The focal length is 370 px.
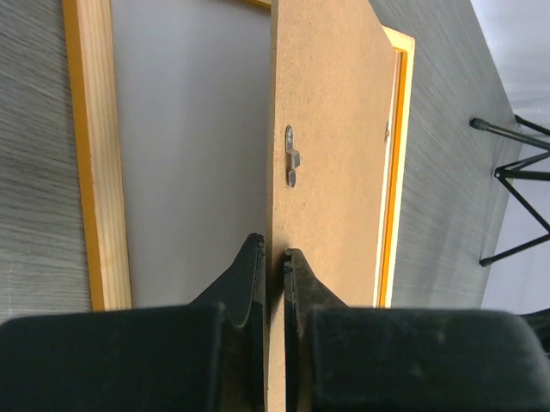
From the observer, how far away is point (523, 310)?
0.871m

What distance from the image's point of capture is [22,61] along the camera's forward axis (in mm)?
169

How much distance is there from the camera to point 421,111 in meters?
0.469

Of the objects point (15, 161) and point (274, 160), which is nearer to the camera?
point (274, 160)

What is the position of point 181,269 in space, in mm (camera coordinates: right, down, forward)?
(-62, 42, 249)

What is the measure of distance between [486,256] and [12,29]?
947 mm

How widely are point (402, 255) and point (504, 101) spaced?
47.6 cm

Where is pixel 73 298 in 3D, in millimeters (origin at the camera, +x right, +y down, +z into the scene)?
(-108, 50, 202)

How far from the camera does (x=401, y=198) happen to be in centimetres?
46.9

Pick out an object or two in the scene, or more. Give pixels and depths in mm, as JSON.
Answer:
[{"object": "board", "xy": [331, 129], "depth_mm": 185}, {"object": "white sheet", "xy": [191, 154], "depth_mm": 239}]

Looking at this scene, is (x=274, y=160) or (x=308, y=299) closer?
(x=308, y=299)

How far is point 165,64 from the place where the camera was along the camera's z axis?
21.7 cm

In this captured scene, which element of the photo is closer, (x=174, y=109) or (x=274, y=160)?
(x=274, y=160)

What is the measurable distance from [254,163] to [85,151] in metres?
0.121

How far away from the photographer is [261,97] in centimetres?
27.4

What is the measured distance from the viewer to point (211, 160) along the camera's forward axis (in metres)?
0.252

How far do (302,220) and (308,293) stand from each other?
6.7cm

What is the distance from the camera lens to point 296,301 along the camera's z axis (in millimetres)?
86
